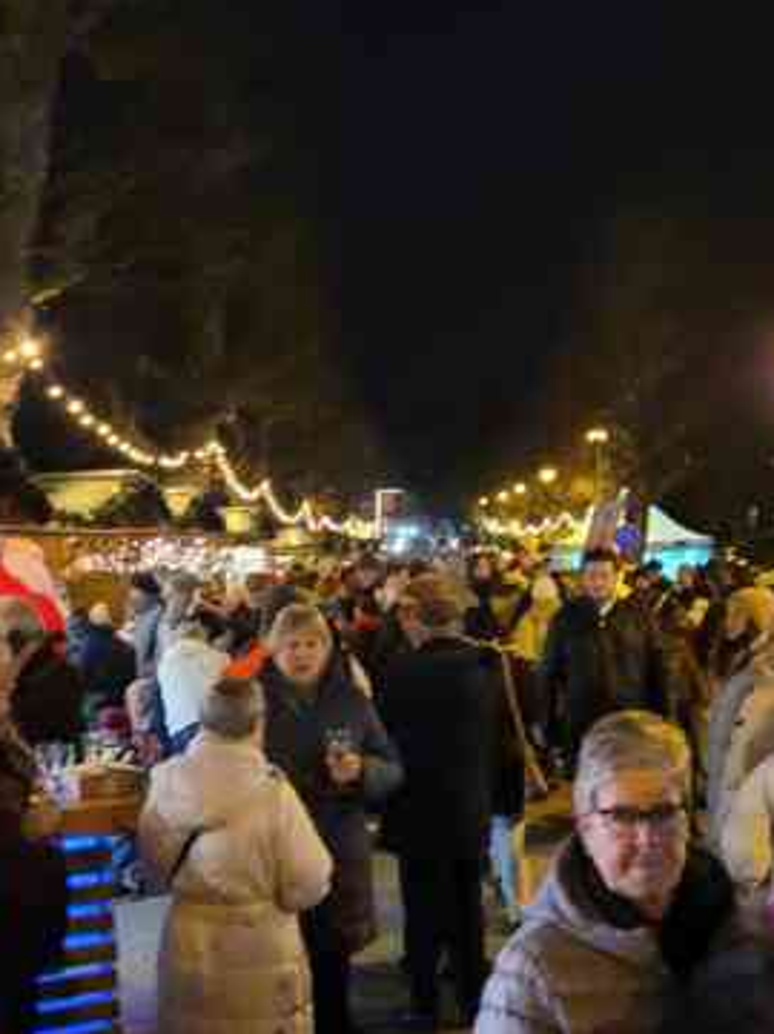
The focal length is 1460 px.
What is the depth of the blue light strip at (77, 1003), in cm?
514.5
